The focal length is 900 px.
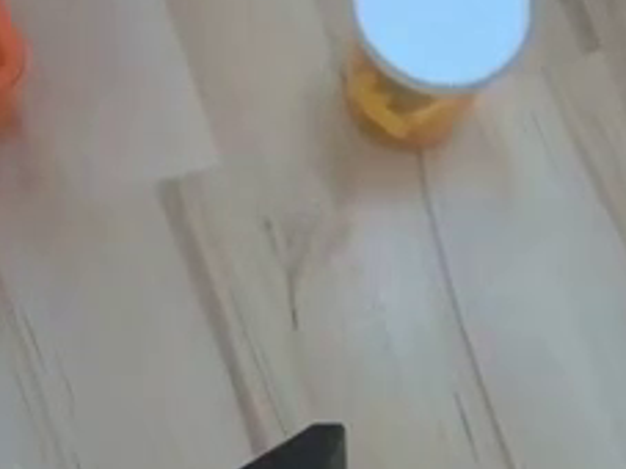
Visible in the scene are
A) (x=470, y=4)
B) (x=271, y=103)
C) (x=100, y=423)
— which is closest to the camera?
(x=470, y=4)

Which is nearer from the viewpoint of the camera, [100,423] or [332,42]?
[100,423]

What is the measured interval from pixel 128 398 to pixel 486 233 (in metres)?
0.118

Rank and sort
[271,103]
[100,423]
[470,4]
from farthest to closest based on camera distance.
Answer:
1. [271,103]
2. [100,423]
3. [470,4]

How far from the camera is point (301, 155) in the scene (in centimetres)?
28.3

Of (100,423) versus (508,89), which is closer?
(100,423)

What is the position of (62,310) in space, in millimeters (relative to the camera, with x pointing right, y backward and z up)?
(-71, -271, -22)

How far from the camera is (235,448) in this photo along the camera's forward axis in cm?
26.5

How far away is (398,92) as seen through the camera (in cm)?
26.1

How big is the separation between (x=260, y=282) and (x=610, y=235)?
11.3cm

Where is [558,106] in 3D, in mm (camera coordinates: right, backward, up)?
(81, -290, 42)

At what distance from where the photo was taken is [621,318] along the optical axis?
27.7cm

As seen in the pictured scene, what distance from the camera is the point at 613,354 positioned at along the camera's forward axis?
0.900ft

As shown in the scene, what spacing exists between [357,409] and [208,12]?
13.1 centimetres

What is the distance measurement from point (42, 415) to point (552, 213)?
0.164 meters

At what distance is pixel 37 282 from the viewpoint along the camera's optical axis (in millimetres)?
272

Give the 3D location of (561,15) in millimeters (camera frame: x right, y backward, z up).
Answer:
(83, -296, 73)

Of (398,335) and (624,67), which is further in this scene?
(624,67)

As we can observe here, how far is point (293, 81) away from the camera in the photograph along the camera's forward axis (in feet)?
0.944

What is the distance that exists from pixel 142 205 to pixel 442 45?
0.106 metres

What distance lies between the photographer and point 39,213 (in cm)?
27.6

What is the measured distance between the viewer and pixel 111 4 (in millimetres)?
290
